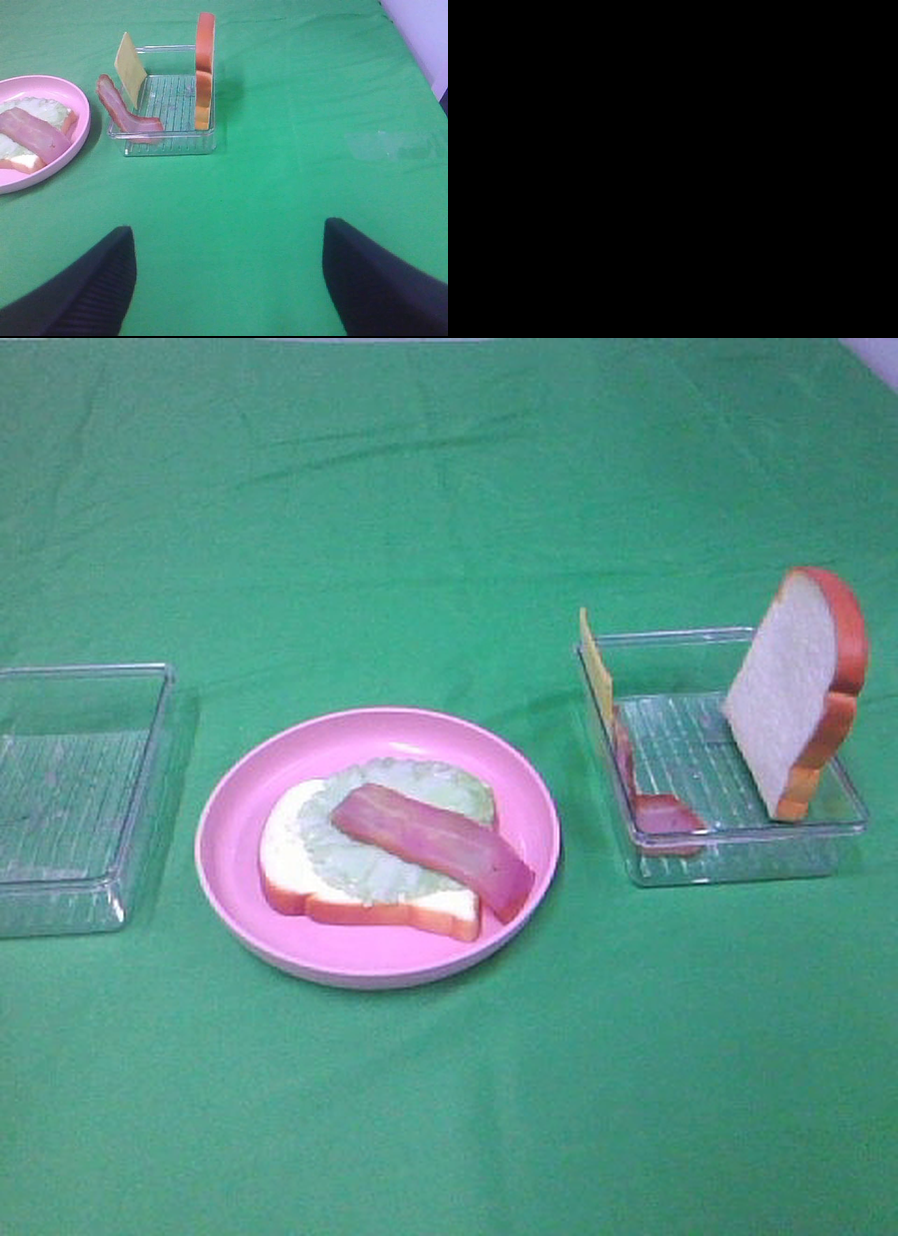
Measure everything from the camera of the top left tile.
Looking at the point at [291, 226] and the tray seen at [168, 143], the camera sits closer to the point at [291, 226].
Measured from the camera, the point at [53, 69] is 59.4 cm away.
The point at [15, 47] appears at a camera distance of 63.8 cm.
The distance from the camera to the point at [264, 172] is 44.5 cm.
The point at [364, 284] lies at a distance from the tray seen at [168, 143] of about 38.6 cm.
